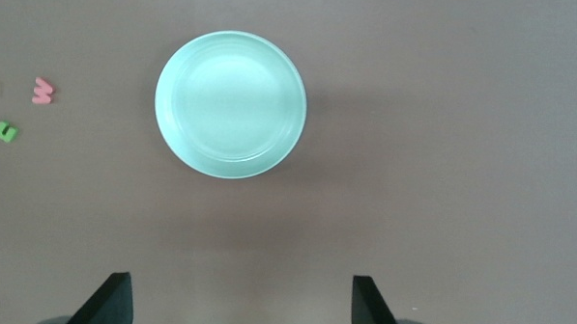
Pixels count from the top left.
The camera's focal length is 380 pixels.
Prompt: Quick one: is the blue plate @ (232, 97) leftward of the tool tip?
Response: yep

Prompt: In the wrist camera image, does the gripper need to move up or down to point straight at the blue plate @ (232, 97)?
Response: up

